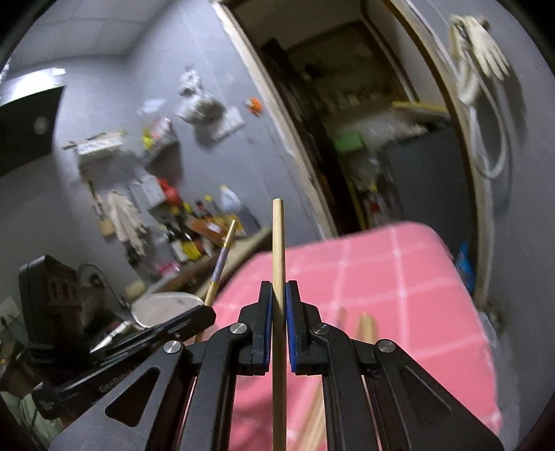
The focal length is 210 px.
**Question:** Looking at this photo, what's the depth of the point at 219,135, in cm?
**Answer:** 86.7 centimetres.

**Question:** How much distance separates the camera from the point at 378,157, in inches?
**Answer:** The camera is 46.9 inches from the point at 378,157.

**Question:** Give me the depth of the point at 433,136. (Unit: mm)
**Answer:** Depth: 805 millimetres.

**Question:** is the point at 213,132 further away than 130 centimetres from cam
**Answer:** No.

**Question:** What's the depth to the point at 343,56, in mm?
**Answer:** That's 1435 millimetres.

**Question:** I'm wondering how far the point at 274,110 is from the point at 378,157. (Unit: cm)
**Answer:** approx 79.6 centimetres

